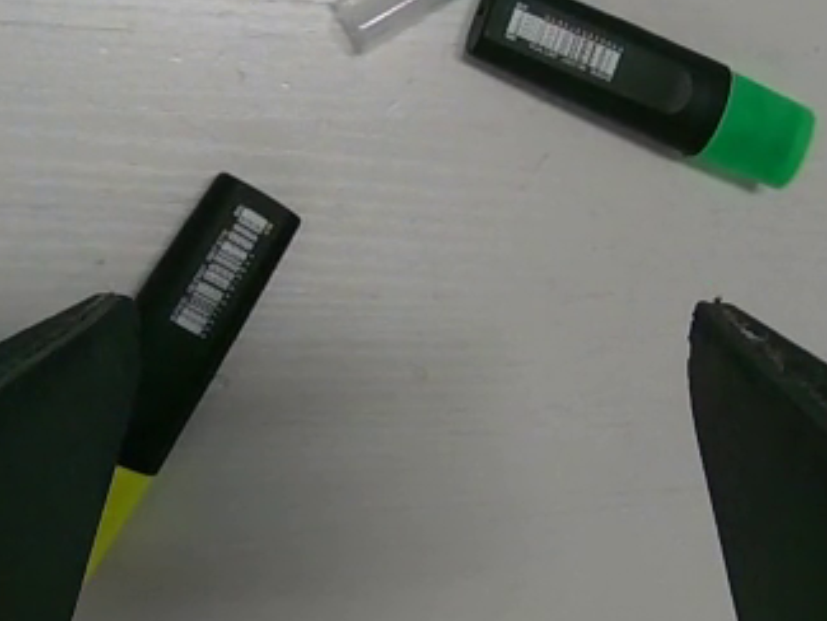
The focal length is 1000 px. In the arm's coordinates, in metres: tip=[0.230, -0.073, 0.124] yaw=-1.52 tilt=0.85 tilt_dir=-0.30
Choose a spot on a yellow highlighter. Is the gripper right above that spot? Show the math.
Yellow highlighter: pixel (212, 291)
Spot straight below the gripper: (275, 236)
Error right in the picture ≈ -0.016 m
Error up in the picture ≈ -0.012 m
Picture right, in the arm's axes = (cos(yaw), sin(yaw)) = (cos(-1.52), sin(-1.52)) = (0.051, -0.999)
Picture up, in the arm's axes = (-sin(yaw), cos(yaw)) = (0.999, 0.051)
Move = error right * picture right + error up * picture up = -0.016 * (0.051, -0.999) + (-0.012) * (0.999, 0.051) = (-0.013, 0.015) m
Goal = tip + move = (0.230, -0.073) + (-0.013, 0.015) = (0.217, -0.058) m
Distance to move = sqrt((-0.013)^2 + 0.015^2) = 0.01985 m
Lined up (within 0.02 m)? 0.01985 < 0.02, so yes
